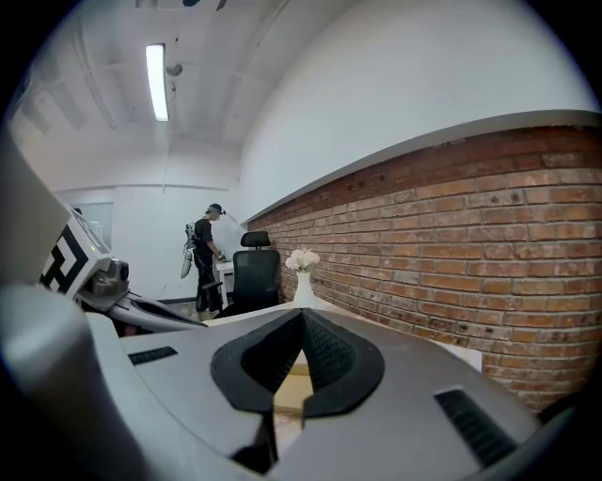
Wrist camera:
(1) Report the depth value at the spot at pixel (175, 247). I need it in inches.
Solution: about 78.3 in
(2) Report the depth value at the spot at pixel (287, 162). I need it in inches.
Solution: about 41.2 in
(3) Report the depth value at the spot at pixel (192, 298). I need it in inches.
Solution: about 81.9 in
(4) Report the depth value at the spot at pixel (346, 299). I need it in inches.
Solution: about 30.8 in
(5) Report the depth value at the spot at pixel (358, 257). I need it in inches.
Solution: about 28.5 in
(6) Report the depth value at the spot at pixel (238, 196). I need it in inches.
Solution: about 101.9 in
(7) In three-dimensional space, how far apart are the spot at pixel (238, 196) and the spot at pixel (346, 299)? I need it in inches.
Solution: about 103.8 in
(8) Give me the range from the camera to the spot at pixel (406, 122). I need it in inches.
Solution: about 14.1 in
